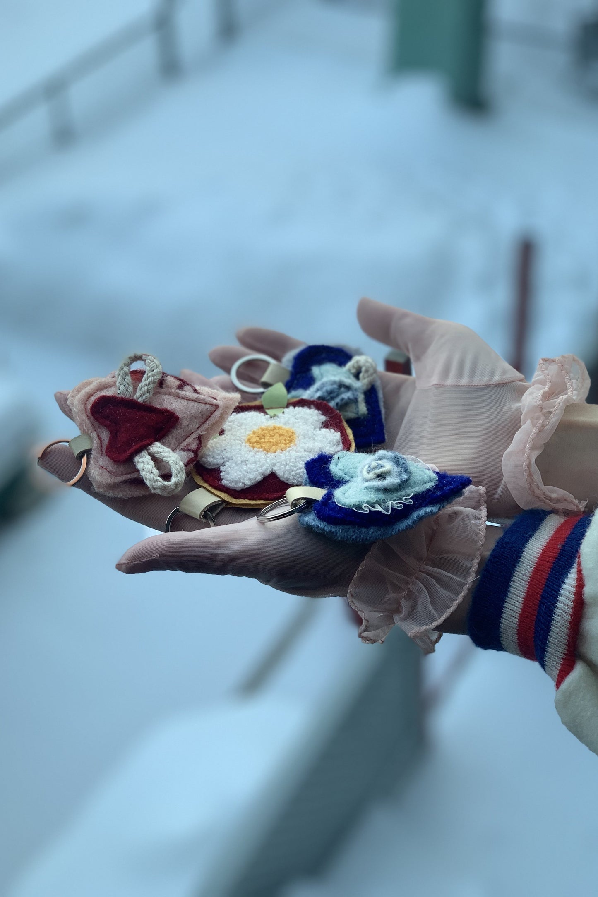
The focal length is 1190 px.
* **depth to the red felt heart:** 548 mm.
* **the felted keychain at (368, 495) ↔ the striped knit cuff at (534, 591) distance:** 83 mm.
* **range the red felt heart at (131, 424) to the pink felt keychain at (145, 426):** 7 mm.
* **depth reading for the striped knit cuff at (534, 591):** 509 mm.
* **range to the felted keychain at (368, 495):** 505 mm.
